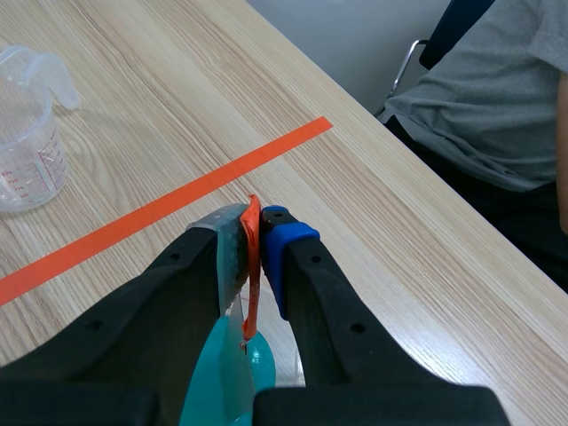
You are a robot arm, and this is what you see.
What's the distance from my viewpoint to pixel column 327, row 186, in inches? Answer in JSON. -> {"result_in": 14.7}
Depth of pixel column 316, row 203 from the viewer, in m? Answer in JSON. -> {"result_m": 0.361}
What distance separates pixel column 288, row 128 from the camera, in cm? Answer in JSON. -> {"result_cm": 40.5}
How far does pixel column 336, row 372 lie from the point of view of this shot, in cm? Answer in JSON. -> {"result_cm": 6.1}
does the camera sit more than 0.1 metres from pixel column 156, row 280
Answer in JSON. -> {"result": false}
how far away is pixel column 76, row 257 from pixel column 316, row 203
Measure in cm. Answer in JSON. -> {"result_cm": 22.1}
